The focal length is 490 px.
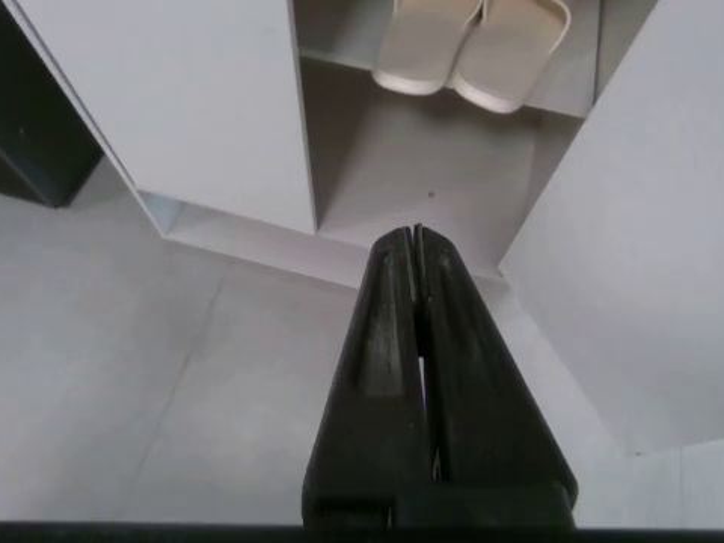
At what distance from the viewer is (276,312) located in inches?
30.57

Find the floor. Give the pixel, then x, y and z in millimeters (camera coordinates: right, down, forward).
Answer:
(124,347), at (-370, 119, 778)

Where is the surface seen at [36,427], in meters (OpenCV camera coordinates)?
(-0.476, 0.229, 0.732)

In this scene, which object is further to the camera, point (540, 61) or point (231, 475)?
point (231, 475)

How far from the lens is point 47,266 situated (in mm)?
846

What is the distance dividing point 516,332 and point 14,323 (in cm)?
79.8

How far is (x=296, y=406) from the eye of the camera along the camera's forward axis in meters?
0.73

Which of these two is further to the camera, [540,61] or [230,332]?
[230,332]

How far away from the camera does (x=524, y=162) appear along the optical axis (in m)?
0.75

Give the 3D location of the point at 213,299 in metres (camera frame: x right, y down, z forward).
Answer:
(-0.236, 0.044, 0.792)

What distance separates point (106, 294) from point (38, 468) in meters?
0.27

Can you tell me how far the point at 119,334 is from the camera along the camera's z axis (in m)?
0.79

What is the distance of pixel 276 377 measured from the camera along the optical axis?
0.75 meters

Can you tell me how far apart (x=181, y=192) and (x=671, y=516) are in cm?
82.1

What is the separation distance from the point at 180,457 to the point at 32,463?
21.1cm

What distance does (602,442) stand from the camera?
684mm

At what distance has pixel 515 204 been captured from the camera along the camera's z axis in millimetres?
730
